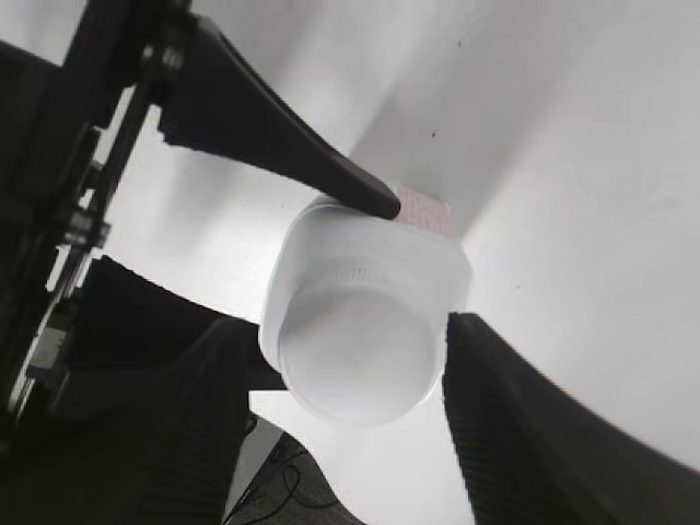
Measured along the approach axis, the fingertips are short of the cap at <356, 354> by 0.3in.
